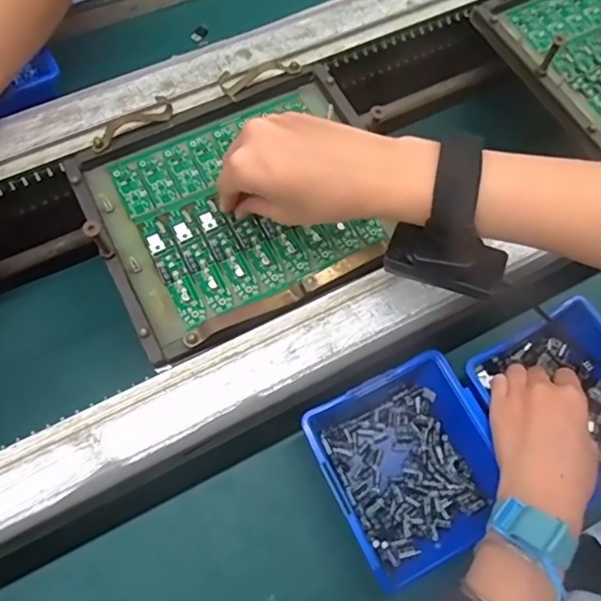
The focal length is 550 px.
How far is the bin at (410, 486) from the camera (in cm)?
41.4
